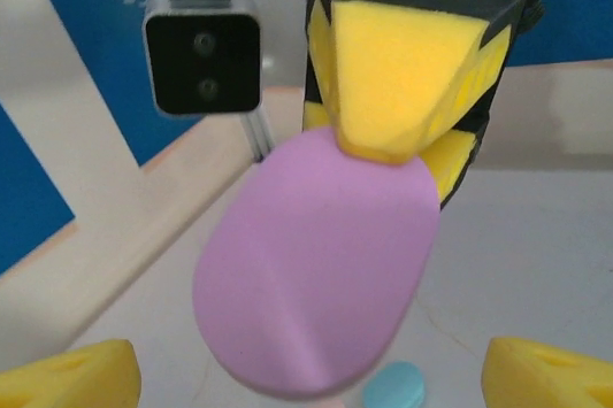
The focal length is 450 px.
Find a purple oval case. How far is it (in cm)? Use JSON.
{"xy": [308, 272], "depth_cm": 8.1}
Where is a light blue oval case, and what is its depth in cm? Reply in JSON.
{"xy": [396, 391], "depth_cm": 38.9}
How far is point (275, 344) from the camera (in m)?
0.079
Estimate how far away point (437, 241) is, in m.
0.565
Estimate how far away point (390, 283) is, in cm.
8.1
